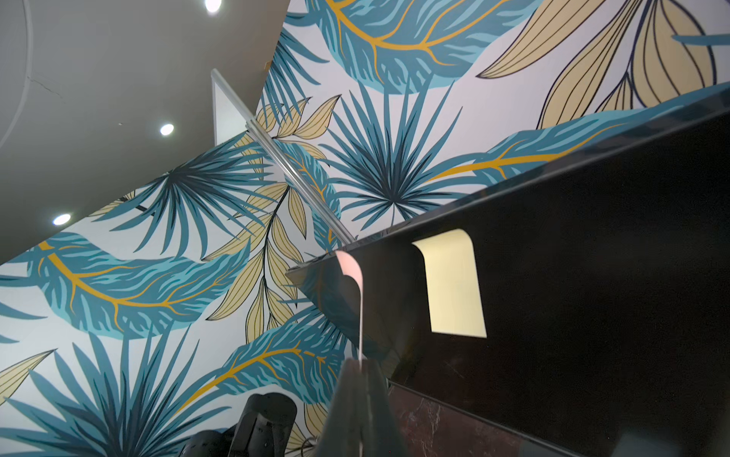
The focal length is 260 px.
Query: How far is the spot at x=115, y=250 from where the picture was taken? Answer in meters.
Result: 0.624 meters.
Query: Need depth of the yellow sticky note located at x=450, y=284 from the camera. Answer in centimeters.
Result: 20.6 centimeters.
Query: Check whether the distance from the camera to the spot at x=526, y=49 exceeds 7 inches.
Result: Yes.
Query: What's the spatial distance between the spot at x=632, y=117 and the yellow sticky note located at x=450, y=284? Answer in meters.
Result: 0.382 meters.
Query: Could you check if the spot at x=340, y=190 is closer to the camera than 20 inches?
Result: No.
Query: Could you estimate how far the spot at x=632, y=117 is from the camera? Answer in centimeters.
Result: 35.8 centimeters.
